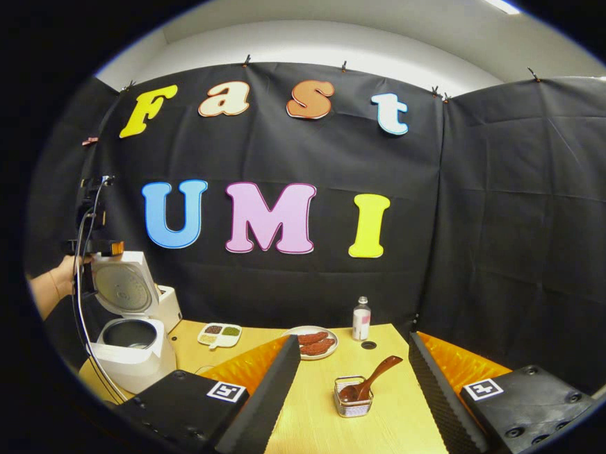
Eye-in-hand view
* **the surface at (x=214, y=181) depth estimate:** 86.5 centimeters
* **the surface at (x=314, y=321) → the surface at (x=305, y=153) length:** 83.1 centimeters
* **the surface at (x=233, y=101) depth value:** 85.0 centimeters
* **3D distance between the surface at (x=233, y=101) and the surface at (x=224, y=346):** 112.4 centimeters
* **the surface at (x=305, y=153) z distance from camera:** 90.8 centimeters
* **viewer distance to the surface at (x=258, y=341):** 69.8 centimeters
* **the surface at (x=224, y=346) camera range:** 63.6 centimeters
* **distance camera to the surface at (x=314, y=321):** 90.7 centimeters
